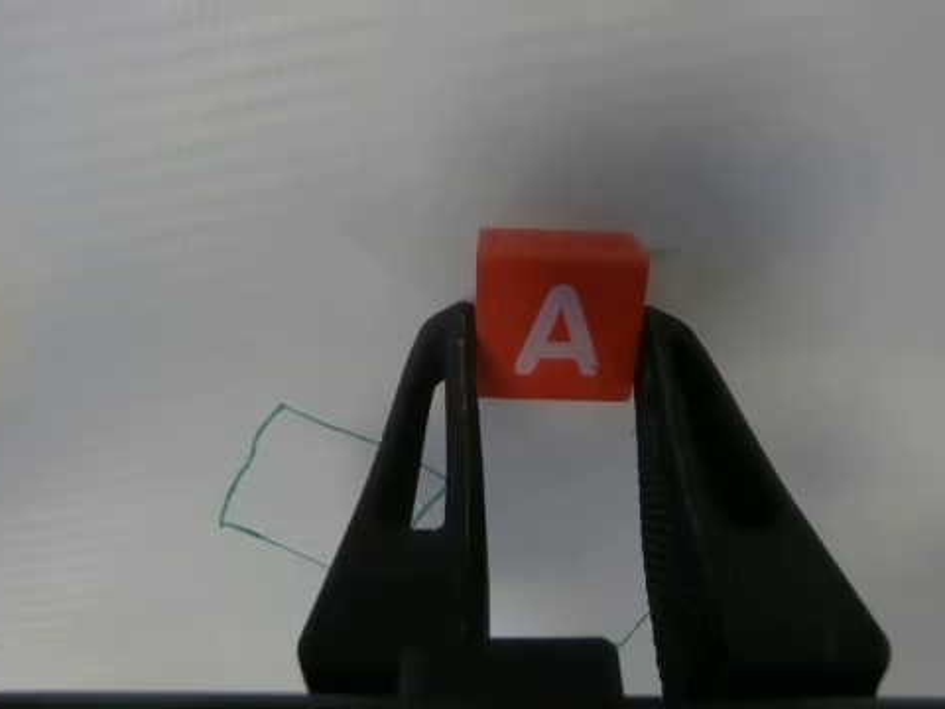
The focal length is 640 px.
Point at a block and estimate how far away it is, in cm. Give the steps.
Position in the image: (562, 278)
Edge pixels: (478, 313), (643, 316)
Apparent size = √((643 - 478)² + (316 - 313)²) = 165 px
Real size ≈ 2.8 cm
Distance from the camera = focal length · real size / apparent size = 640 · 2.8 / 165 = 10.9 cm
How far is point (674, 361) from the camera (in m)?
0.104
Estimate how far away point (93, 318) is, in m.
0.126
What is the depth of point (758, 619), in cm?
6.6
